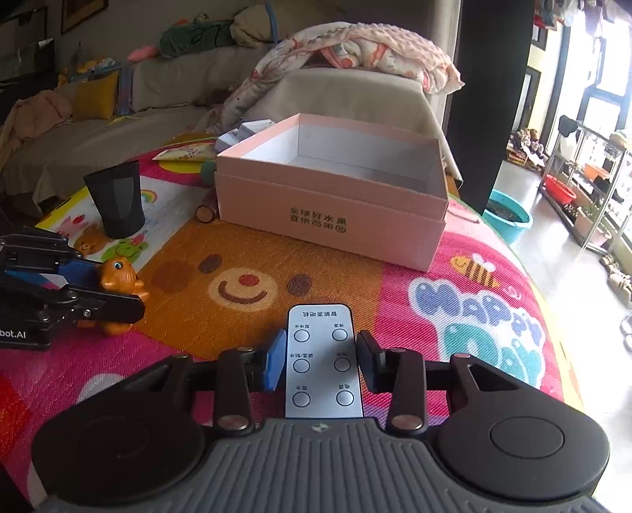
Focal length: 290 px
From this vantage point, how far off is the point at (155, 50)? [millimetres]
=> Maybe 986 mm.
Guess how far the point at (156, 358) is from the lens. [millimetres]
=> I'd say 163 mm.
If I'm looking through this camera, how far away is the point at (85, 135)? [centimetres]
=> The point at (85, 135) sits about 87.1 cm away.
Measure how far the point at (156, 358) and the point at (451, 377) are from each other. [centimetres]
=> The distance is about 17.1 cm.
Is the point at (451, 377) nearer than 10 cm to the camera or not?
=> Yes.
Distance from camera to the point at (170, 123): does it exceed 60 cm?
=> Yes.
